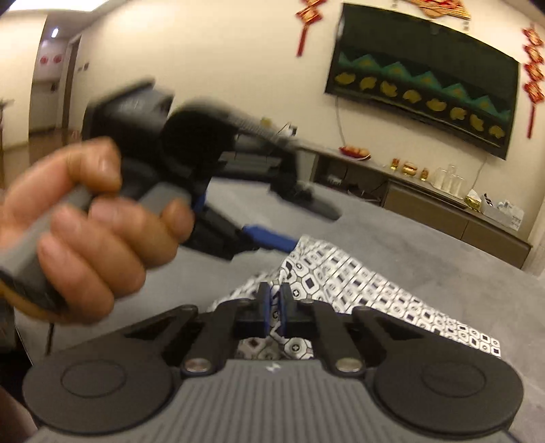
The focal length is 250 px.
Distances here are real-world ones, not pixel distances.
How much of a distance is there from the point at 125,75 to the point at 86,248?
11.353 ft

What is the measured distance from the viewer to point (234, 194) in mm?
475

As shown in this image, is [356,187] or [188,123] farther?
[356,187]

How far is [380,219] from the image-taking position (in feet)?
1.735

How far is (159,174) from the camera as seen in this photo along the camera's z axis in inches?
5.69

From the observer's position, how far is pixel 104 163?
105 millimetres

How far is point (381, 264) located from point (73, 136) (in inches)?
167.72

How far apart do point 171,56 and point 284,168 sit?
2760 millimetres

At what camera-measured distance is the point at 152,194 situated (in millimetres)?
134

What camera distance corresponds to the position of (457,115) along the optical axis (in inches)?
48.31

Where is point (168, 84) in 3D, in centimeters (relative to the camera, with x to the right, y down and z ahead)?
(-108.9, -154.4, 212.6)

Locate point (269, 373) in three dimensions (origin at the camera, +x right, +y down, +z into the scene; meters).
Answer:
(-0.001, 0.034, 0.055)

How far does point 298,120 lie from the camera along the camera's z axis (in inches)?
72.01

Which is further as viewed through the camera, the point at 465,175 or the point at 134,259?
the point at 465,175

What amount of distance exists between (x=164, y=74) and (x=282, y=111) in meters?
1.412

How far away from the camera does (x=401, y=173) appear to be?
1594 mm

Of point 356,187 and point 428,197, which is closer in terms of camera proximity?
point 428,197

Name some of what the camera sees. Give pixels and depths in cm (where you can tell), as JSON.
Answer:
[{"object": "dark wall hanging", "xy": [425, 85], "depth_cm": 125.4}, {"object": "black-and-white patterned cloth", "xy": [358, 283]}, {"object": "low sideboard", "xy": [442, 208], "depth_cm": 127.2}, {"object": "grey table", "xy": [425, 245], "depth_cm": 44.7}]
